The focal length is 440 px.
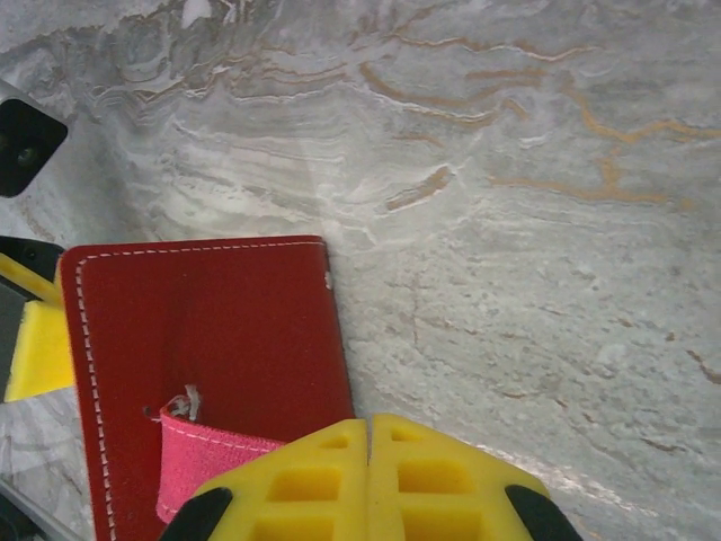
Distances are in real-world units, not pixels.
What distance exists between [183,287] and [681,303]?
0.395 ft

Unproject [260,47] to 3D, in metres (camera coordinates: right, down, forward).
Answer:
(-0.041, -0.091, 0.177)

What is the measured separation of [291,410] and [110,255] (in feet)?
0.216

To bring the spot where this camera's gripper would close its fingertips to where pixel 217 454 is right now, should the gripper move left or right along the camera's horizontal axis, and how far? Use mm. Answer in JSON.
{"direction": "left", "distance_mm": 31}

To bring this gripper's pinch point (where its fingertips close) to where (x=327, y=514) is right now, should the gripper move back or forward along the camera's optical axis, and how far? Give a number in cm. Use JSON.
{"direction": "back", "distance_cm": 3.5}

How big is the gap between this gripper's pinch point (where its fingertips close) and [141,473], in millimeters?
51

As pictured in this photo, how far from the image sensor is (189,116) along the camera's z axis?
204 millimetres

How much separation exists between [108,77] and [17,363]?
0.177 metres

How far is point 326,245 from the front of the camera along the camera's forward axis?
0.524ft

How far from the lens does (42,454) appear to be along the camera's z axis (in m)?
0.307

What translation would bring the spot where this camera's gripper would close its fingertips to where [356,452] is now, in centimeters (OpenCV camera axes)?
(-0.2, -0.5, -1.9)

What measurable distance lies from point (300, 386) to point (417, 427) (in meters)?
0.060

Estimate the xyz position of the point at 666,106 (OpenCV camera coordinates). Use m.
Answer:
(0.071, -0.039, 0.102)

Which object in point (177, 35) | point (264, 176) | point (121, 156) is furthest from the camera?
point (121, 156)

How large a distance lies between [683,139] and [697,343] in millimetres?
47

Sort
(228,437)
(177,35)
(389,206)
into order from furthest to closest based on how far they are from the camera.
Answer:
(177,35), (389,206), (228,437)

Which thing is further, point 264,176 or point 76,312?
point 264,176

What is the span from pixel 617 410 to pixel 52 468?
0.349 meters

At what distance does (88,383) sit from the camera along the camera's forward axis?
9.4cm

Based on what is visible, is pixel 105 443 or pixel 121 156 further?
pixel 121 156

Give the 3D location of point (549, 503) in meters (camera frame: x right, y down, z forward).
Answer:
(0.025, 0.031, 0.058)

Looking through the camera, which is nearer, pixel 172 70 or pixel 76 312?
pixel 76 312

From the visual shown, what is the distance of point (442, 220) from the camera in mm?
134

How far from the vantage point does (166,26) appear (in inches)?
8.43

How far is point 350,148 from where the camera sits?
15.3cm

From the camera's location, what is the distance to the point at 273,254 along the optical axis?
0.137 meters

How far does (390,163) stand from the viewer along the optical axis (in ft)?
0.473
